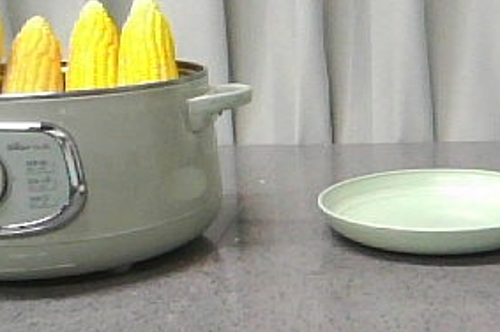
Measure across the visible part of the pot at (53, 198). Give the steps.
Real size: about 12.3 cm
Edge pixels: (49, 94), (56, 276)
Size in pixels = sqrt((56 - 49)^2 + (276 - 94)^2) = 182 px
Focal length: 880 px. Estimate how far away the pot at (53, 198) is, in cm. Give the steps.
Distance = focal length * real size / size in pixels = 880 * 12.3 / 182 = 59.5 cm
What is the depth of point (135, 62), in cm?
70.4
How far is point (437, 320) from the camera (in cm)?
54.3
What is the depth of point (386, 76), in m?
1.090
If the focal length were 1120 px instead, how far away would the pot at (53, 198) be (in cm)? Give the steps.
Distance = focal length * real size / size in pixels = 1120 * 12.3 / 182 = 75.7 cm
